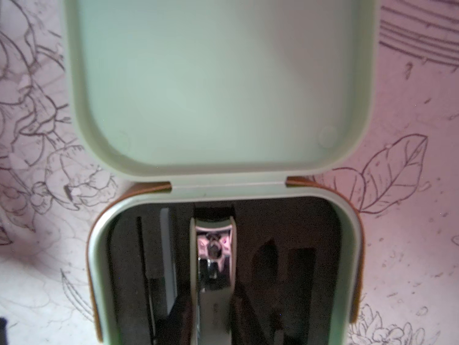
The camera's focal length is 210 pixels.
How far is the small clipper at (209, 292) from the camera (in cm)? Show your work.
True size ≈ 1.6 cm
Endpoints: (191, 292), (233, 292)
Apparent size = 233 - 191 = 42 px
Depth = focal length · true size / apparent size = 210 · 1.6 / 42 = 8.0 cm
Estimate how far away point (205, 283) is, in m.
0.080
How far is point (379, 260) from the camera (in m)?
0.109
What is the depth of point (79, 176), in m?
0.090
